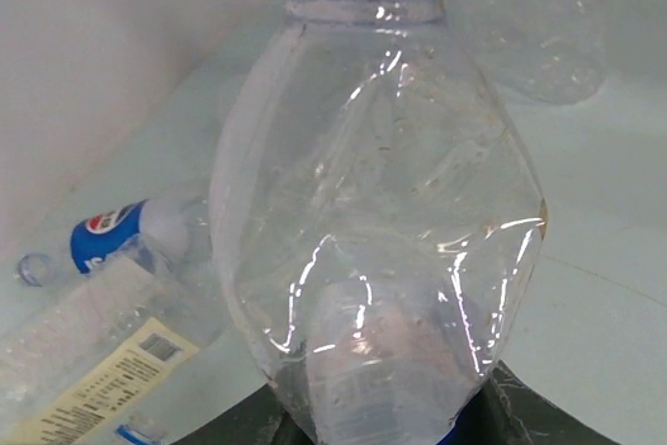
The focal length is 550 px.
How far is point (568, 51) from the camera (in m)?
0.46
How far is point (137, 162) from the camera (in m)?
0.58
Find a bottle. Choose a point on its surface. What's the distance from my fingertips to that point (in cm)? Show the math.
Where the fingertips would meet: pixel (399, 351), depth ≈ 14.9 cm
Bottle: pixel (529, 24), depth ≈ 48.3 cm
Ahead = object depth − fingertip depth = 48.3 − 14.9 = 33.4 cm
Right of the fingertips ≈ 11.0 cm
Down from the fingertips ≈ -25.1 cm
Total distance = √(ahead² + right² + down²) = √(33.4² + 11.0² + (-25.1)²) = 43.2 cm
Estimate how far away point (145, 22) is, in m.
0.60
